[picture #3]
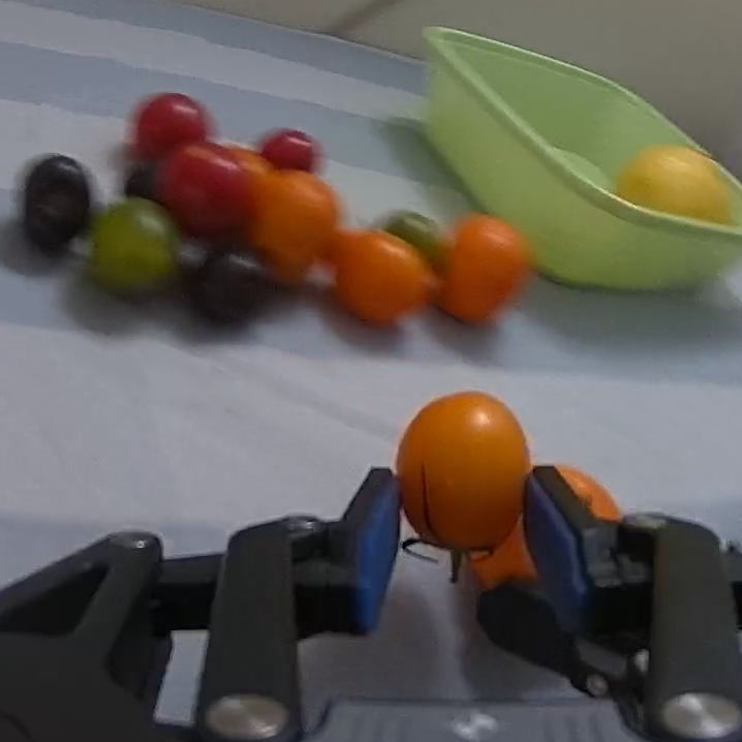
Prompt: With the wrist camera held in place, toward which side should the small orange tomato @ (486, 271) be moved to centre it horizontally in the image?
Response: left

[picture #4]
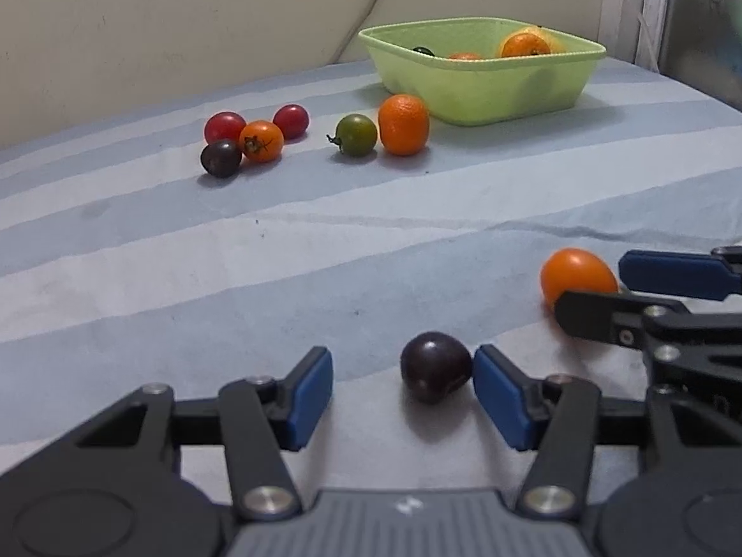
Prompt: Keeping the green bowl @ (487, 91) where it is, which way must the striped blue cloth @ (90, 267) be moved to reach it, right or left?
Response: right

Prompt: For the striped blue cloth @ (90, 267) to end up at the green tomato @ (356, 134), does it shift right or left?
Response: right

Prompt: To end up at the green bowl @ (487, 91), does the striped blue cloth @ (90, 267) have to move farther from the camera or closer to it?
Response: farther

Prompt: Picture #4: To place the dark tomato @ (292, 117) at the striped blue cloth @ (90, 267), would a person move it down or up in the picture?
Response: down

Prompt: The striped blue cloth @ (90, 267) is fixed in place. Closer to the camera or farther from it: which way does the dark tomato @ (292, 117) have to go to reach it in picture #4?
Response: closer

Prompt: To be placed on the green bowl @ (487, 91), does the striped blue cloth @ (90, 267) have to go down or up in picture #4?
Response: up

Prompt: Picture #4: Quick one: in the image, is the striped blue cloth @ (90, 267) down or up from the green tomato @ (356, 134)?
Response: down

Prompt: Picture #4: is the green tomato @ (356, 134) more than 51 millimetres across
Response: no

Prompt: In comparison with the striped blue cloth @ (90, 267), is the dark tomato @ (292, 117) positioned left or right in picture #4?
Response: right

